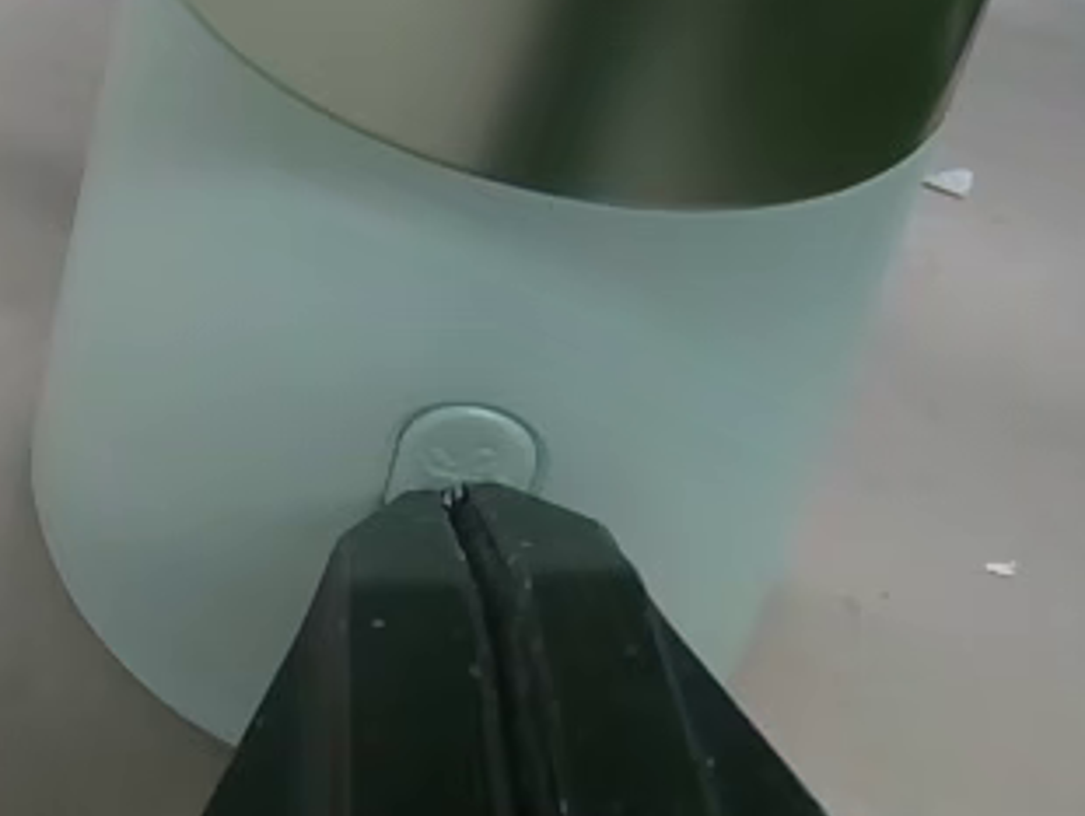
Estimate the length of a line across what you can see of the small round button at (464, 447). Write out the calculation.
Actual size ≈ 1.0 cm
Edge pixels: (393, 453), (536, 442)
Apparent size = √((536 − 393)² + (453 − 442)²) = 143 px
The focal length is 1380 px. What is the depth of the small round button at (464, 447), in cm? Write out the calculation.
Depth = focal length × actual size / apparent size = 1380 × 1.0 / 143 = 9.7 cm
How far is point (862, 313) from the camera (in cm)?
10.6
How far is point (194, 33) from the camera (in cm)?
9.3
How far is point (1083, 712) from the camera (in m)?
0.147
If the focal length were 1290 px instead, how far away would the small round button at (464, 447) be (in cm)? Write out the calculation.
Depth = focal length × actual size / apparent size = 1290 × 1.0 / 143 = 9.0 cm
